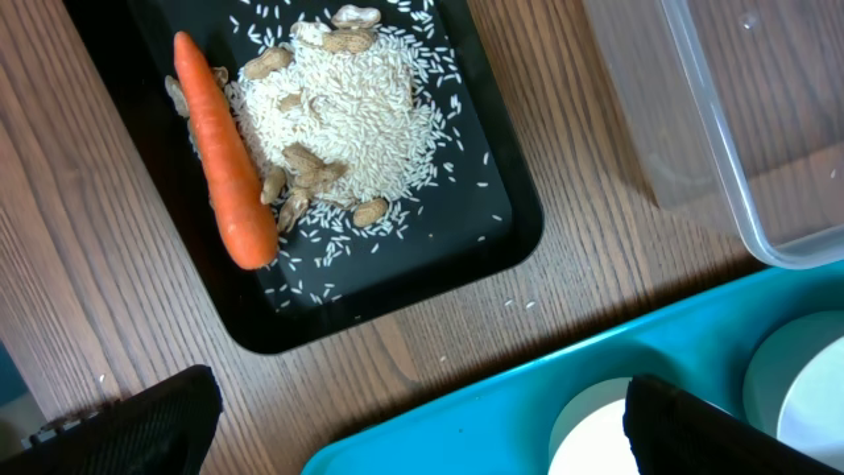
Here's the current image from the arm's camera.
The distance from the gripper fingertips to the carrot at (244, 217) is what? 18.1 cm from the fingertips.
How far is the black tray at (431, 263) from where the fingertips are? The black tray is 17.4 cm away.
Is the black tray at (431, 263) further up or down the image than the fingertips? The black tray at (431, 263) is further up in the image.
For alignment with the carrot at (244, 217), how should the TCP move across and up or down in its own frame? Go 9.9 cm left and 2.2 cm down.
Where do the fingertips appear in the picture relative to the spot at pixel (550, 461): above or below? In the picture, the fingertips are above the spot at pixel (550, 461).
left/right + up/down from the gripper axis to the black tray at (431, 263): Go 0.6 cm right and 5.9 cm down.
